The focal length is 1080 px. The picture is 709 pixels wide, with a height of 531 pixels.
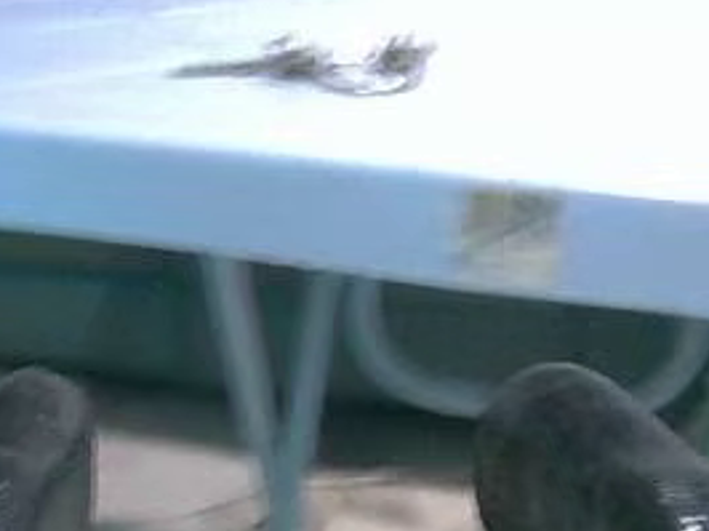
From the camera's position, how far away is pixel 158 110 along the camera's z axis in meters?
0.420

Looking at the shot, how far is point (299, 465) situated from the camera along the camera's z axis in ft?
2.946

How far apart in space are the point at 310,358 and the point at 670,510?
827 millimetres

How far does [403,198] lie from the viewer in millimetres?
369

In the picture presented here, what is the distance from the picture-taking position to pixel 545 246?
1.193 ft

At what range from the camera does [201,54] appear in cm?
51.3

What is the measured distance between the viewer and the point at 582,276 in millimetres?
364

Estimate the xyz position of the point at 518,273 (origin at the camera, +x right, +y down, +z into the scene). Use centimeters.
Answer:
(5.2, 0.3, 36.8)

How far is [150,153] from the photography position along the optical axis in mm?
383

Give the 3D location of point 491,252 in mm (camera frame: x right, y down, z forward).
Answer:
(43, -4, 368)

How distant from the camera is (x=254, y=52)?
1.708 ft

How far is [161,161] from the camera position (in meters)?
0.383

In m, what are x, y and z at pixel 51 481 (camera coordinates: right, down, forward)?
(-0.022, 0.015, 0.075)
